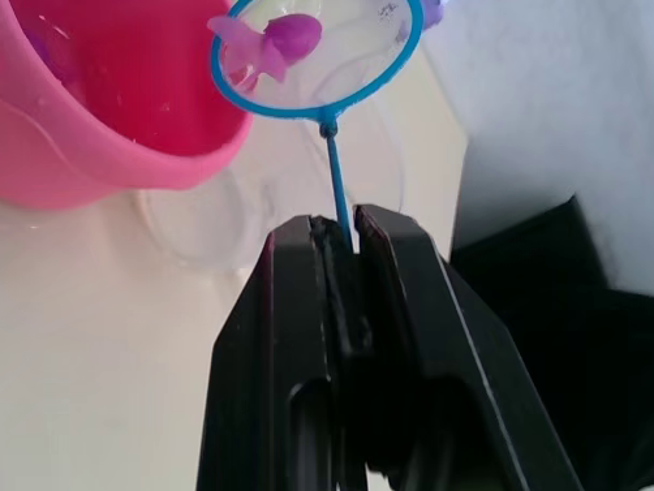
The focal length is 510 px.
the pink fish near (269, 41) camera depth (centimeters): 19.2
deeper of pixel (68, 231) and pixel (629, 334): pixel (629, 334)
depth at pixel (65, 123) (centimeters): 15.0
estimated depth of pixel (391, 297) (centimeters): 6.5
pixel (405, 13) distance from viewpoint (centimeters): 18.7
